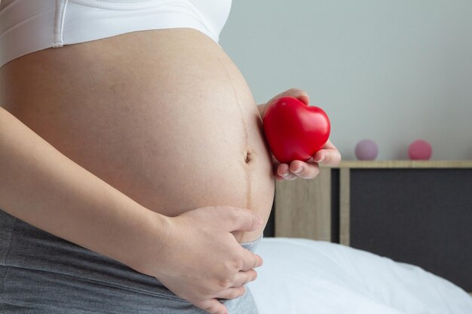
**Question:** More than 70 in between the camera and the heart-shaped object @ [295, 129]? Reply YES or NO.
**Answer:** NO.

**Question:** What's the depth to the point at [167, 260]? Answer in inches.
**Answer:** It's about 31.1 in away.

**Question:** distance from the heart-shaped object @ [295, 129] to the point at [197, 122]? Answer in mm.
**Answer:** The distance is about 111 mm.

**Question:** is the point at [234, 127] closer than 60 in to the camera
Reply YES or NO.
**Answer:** YES.

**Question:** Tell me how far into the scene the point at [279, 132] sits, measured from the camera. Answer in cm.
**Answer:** It's roughly 93.6 cm from the lens.

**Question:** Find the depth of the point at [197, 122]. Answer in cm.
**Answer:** The point at [197, 122] sits about 87.1 cm away.

